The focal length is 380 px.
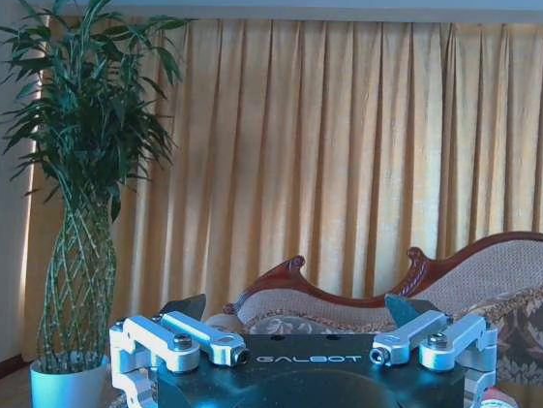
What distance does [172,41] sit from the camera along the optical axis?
252.8 centimetres

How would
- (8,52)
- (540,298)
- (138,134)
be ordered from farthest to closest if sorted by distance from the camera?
(8,52) > (138,134) > (540,298)

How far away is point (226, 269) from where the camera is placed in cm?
244.0

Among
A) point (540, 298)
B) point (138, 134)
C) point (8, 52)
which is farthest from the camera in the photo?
point (8, 52)

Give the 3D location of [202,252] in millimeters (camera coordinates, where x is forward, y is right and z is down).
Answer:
(2453, -440, 311)

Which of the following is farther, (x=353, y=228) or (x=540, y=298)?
(x=353, y=228)

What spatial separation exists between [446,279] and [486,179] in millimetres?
908

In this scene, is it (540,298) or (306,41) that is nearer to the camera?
(540,298)

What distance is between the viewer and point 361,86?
7.870 feet

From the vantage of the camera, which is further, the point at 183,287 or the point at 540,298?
the point at 183,287

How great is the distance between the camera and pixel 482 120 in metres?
2.34

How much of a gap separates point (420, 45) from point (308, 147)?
0.94m

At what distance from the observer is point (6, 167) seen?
2.34 meters

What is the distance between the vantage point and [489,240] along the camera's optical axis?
69.76 inches

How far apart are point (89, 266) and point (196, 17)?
66.99 inches

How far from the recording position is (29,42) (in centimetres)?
186.7

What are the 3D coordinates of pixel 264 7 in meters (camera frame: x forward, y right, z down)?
(2.277, -0.039, -1.165)

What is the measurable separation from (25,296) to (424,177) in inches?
105.14

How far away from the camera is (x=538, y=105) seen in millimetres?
2309

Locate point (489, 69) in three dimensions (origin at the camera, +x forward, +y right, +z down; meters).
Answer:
(2.354, 1.357, -0.839)

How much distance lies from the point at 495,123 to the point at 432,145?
17.04 inches

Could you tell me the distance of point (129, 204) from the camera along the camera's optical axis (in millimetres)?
2497

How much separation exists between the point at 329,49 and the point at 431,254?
1.41 m
